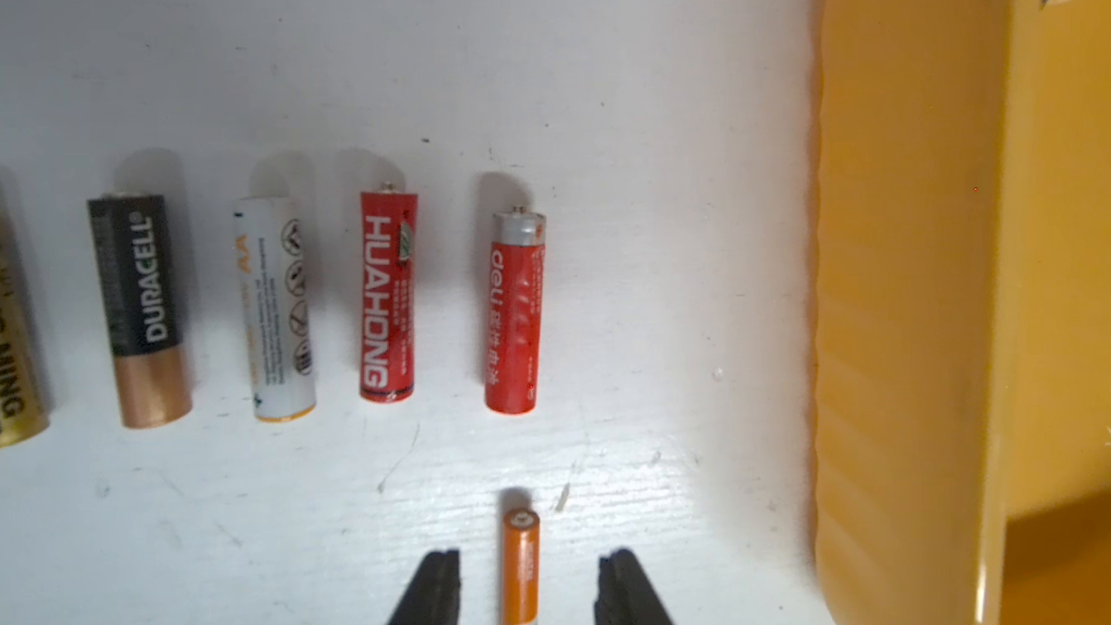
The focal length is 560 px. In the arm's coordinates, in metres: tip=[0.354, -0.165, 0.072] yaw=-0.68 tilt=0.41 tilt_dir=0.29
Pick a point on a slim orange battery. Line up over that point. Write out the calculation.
Slim orange battery: pixel (520, 597)
Spot straight below the gripper: (482, 427)
Error right in the image: about 0.008 m
Error up in the image: about -0.044 m
Image right, in the arm's axes = (cos(yaw), sin(yaw)) = (cos(-0.68), sin(-0.68)) = (0.778, -0.629)
Image up, in the arm's axes = (-sin(yaw), cos(yaw)) = (0.629, 0.778)
Move = error right * image right + error up * image up = 0.008 * (0.778, -0.629) + (-0.044) * (0.629, 0.778) = (-0.021, -0.039) m
Goal = tip + move = (0.354, -0.165) + (-0.021, -0.039) = (0.333, -0.204) m
Distance to move = sqrt((-0.021)^2 + (-0.039)^2) = 0.044 m
Lined up before the move (within 0.02 m)? 0.044 >= 0.02, so no
